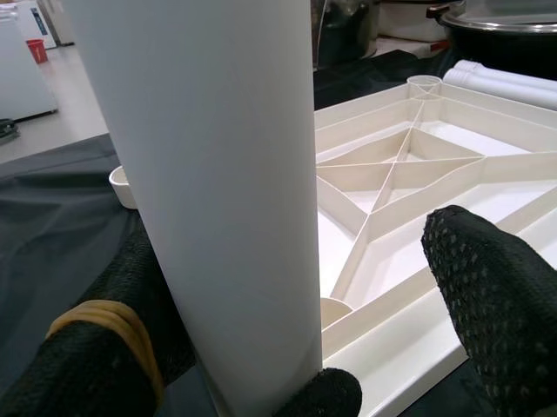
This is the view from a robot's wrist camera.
**Question:** does the spot at (60, 160) sit closer to the lens than the spot at (235, 323) does
Return JSON.
**Answer:** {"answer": false}

**Question:** Next: the spot at (372, 248) or the spot at (417, 117), which is closer to the camera? Return JSON.
**Answer:** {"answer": "spot at (372, 248)"}

**Question:** How far apart are the spot at (513, 344) and the spot at (60, 160) in real space, point to point? I need it in inches. Return JSON.
**Answer:** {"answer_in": 23.5}

**Question:** Camera distance of the spot at (284, 95)? I need it in inches. Return JSON.
**Answer:** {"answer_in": 2.1}

